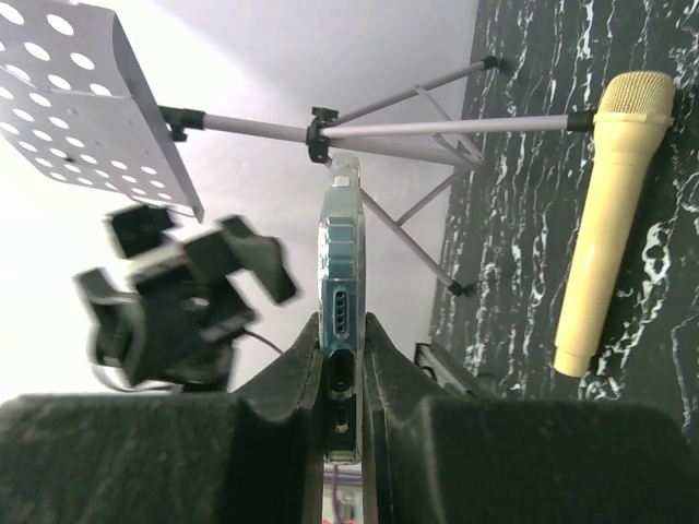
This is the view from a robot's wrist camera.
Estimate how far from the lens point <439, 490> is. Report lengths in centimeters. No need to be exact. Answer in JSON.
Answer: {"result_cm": 3}
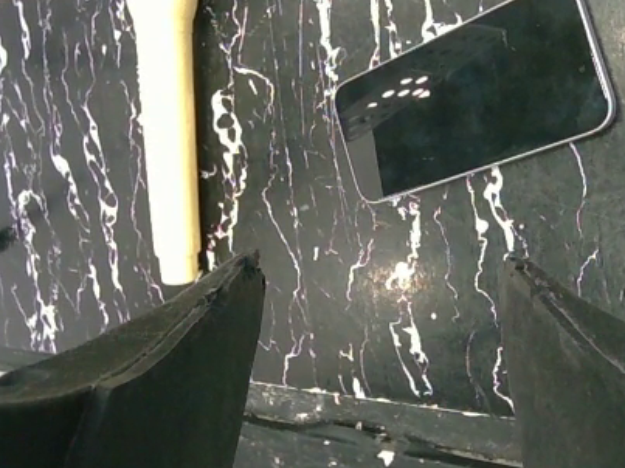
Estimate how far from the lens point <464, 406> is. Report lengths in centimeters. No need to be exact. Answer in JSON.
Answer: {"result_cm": 33}
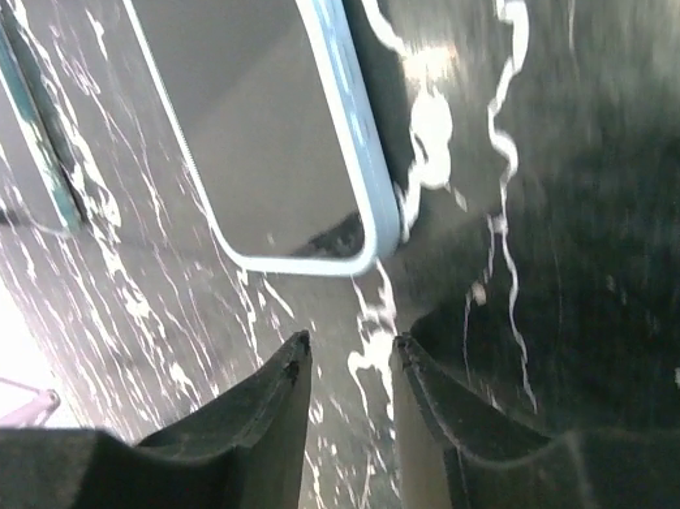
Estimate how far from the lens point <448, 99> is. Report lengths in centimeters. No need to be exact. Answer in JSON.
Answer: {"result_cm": 11}
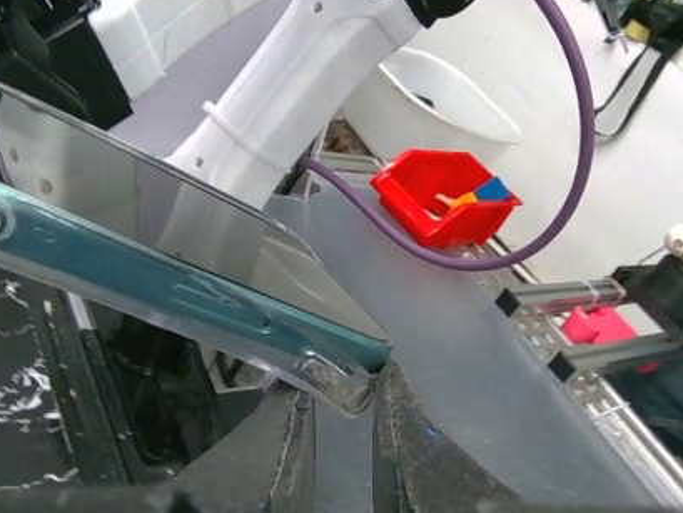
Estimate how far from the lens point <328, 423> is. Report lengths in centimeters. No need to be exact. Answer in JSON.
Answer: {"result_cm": 55}
